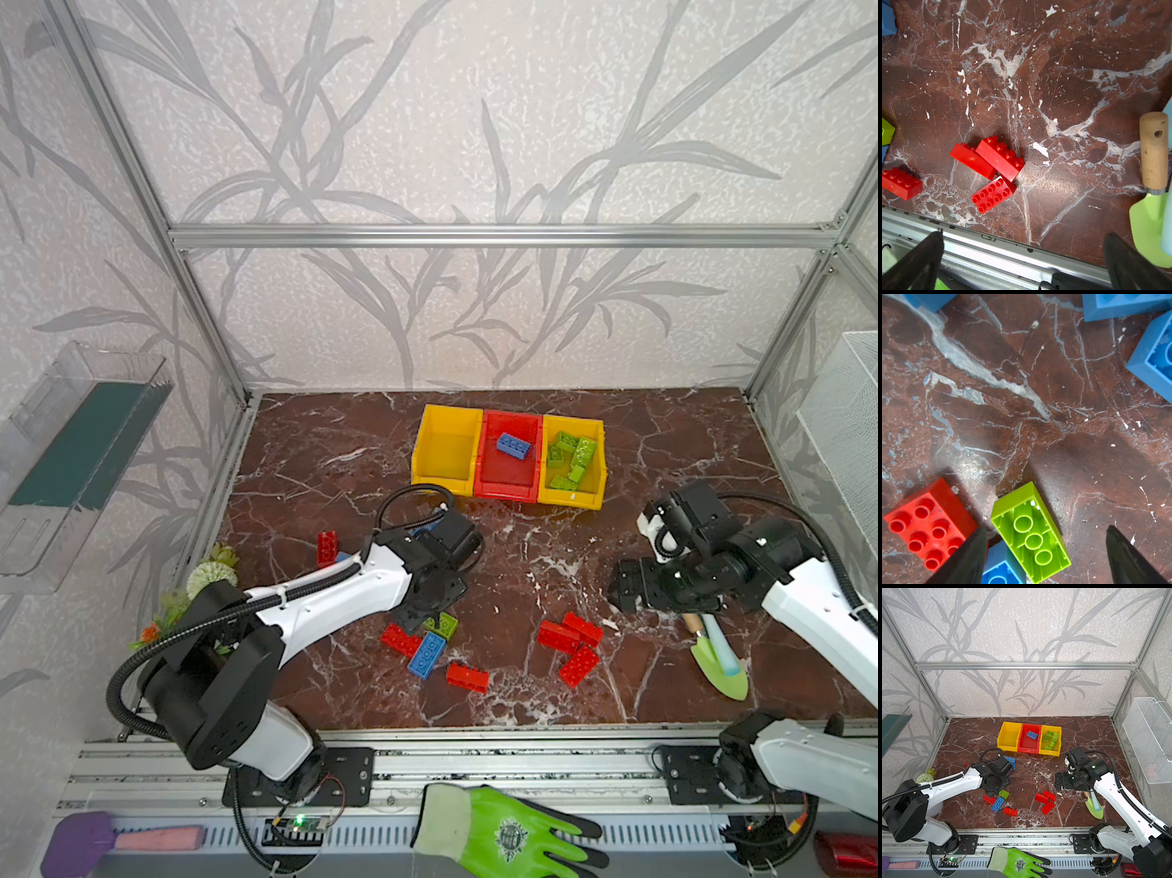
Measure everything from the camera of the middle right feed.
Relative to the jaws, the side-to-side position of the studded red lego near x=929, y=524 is 7.3 cm to the left.
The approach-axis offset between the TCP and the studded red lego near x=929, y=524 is 1.2 cm.
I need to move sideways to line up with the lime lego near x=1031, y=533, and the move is 0.9 cm to the left.
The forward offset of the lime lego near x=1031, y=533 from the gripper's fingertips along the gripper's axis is 1.6 cm.
